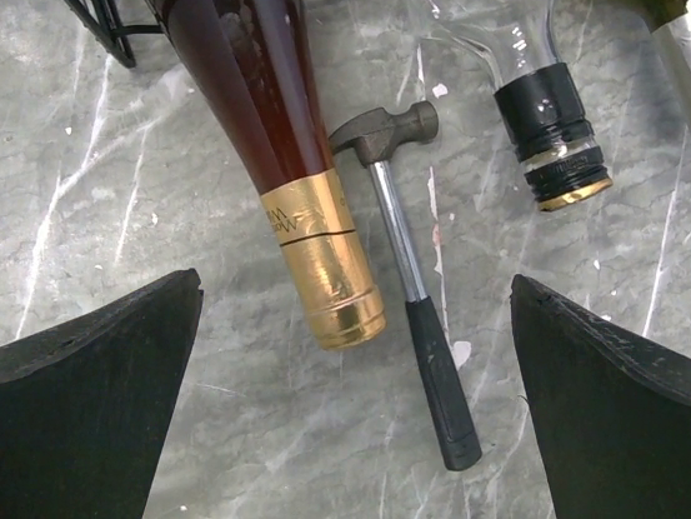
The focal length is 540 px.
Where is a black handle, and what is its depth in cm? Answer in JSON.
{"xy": [449, 407], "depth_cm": 24.3}
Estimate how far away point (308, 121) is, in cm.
19.3
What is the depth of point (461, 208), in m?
0.26
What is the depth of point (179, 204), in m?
0.23
